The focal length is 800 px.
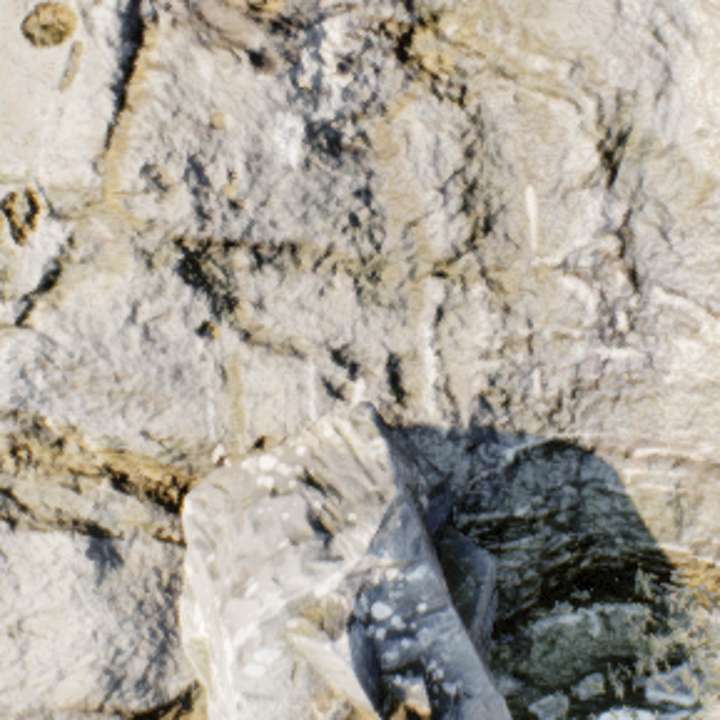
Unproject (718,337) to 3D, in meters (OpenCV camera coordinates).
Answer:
(2.81, -0.22, 6.25)

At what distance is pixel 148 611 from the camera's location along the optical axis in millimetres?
7762

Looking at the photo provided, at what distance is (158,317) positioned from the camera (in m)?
6.61

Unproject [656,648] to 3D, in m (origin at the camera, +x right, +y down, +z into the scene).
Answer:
(2.70, 2.53, 7.78)

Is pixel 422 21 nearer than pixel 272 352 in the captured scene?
Yes

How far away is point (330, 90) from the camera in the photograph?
587cm

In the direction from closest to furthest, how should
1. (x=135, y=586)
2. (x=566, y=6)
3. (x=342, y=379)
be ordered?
(x=566, y=6) → (x=342, y=379) → (x=135, y=586)

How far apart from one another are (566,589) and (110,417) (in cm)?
450

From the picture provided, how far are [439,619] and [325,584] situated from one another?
1.02 metres

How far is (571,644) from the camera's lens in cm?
805

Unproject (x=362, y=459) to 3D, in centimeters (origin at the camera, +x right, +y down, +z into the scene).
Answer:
(3, 74, 671)

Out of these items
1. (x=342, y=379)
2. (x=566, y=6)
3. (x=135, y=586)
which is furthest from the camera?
(x=135, y=586)

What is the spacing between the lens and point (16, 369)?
6714 mm

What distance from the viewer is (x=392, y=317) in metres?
6.61

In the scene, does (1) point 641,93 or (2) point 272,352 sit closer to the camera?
(1) point 641,93

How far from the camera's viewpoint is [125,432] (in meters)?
7.03

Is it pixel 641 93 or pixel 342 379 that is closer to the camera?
pixel 641 93

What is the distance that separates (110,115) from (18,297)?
66.4 inches

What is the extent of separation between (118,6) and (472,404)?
4.28 meters

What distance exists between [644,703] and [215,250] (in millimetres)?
5707

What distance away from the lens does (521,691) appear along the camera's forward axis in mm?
8320

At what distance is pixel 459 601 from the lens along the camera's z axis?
7054mm

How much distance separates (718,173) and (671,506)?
9.87ft
